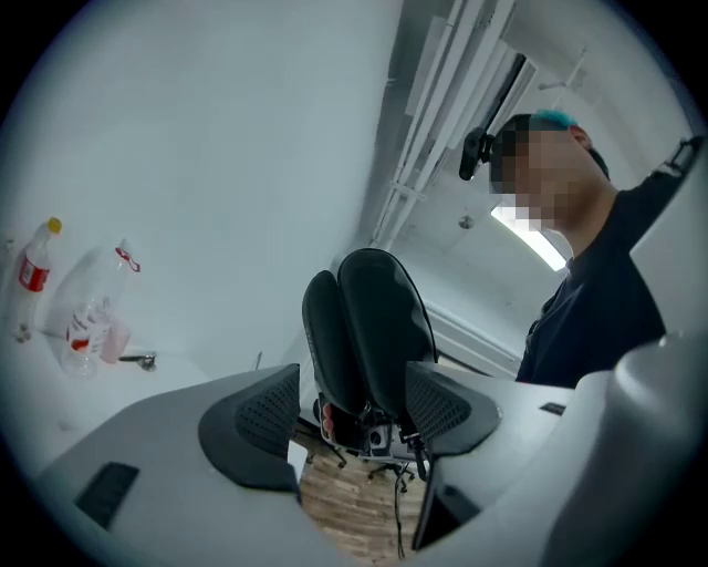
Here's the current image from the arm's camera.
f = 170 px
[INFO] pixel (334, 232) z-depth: 5.3 feet.
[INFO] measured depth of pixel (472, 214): 6.6 feet.
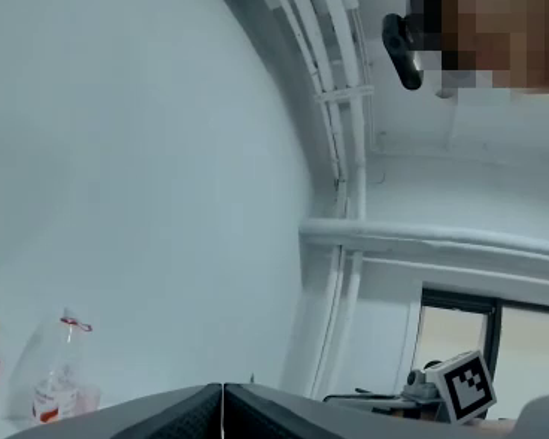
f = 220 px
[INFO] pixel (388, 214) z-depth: 7.2 feet.
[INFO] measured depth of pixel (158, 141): 2.2 feet.
